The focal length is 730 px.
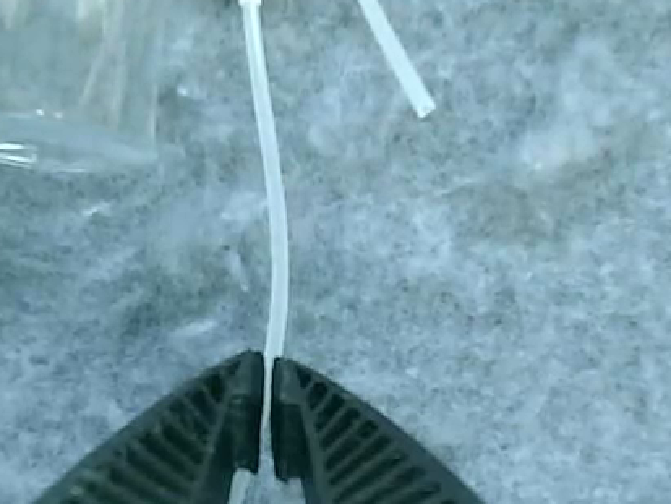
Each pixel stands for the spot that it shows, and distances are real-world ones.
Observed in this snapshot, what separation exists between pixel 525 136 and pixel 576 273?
1.07 inches

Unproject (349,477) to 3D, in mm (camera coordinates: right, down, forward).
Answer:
(2, 29, 96)

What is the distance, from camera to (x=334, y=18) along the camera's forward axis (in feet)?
0.47

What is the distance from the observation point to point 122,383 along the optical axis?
0.14 metres

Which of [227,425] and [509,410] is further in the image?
[509,410]

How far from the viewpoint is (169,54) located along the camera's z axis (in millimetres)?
144

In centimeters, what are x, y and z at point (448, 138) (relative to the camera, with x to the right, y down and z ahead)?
(2.1, -2.2, 13.9)

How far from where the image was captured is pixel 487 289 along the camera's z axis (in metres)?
0.14

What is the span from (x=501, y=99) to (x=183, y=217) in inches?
2.55

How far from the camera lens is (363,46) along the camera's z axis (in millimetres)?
142

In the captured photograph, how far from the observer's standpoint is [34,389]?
5.37 inches

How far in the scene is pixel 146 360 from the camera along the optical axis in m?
0.14

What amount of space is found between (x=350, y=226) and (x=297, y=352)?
2.6 centimetres

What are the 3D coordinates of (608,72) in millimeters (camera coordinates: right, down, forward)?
(52, -34, 140)

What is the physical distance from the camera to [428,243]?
137 mm

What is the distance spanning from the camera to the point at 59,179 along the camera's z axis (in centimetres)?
14.2

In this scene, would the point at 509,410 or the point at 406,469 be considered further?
the point at 509,410

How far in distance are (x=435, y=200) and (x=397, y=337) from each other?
2.7cm

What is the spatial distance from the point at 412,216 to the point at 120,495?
0.07 metres

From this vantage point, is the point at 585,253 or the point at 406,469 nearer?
the point at 406,469

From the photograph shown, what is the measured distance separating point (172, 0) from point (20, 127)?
3.9cm
